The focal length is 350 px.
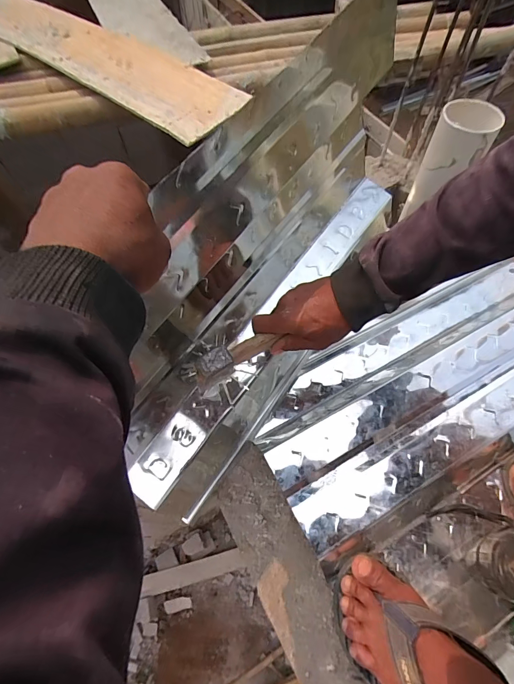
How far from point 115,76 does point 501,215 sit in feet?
3.044

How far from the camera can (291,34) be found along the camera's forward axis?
0.986m

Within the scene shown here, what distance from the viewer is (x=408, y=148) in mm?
807

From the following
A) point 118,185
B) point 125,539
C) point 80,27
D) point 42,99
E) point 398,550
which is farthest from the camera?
point 80,27

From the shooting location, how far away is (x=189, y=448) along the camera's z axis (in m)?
0.452

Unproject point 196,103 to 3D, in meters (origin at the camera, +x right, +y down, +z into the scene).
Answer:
(-0.130, -0.523, 0.766)

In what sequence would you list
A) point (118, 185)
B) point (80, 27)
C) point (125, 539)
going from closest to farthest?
point (125, 539)
point (118, 185)
point (80, 27)

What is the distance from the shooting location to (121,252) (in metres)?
0.184

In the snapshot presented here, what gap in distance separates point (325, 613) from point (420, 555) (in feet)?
0.463

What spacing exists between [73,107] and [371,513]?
1053 millimetres

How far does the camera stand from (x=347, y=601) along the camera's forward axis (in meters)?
0.413

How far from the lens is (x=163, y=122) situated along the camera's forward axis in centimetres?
74.2

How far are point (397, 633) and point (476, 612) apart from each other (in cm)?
21.9

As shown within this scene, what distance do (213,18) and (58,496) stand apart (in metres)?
1.638

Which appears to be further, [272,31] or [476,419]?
[272,31]

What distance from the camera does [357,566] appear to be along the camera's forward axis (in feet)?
1.379

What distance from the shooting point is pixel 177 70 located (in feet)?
2.743

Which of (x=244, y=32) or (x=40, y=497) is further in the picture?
(x=244, y=32)

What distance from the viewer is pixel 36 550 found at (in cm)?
8.1

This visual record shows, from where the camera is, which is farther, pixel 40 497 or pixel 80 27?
pixel 80 27

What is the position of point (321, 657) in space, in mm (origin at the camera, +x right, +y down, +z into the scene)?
(75, 362, 407)

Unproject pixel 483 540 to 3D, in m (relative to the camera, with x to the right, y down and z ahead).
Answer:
(0.293, 0.257, 0.443)

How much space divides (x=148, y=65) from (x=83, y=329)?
1.036m
